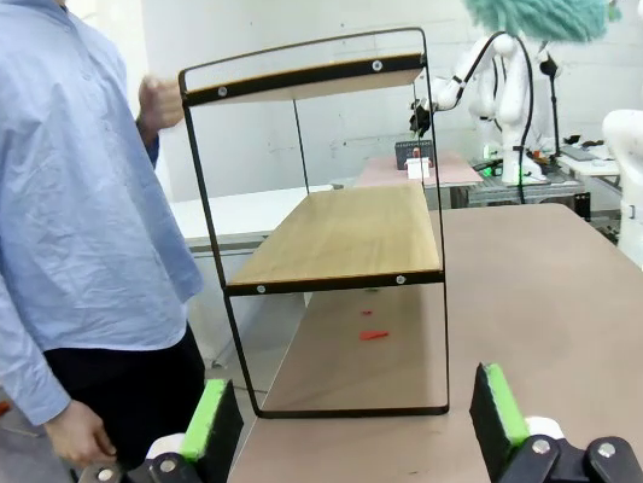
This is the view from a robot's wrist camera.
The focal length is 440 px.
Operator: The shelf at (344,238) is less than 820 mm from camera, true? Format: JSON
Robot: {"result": true}
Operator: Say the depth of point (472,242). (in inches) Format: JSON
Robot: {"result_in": 34.4}
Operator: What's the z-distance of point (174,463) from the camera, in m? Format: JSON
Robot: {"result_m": 0.096}
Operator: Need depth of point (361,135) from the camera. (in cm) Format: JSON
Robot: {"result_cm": 357.1}
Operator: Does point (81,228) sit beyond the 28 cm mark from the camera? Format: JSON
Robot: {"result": true}
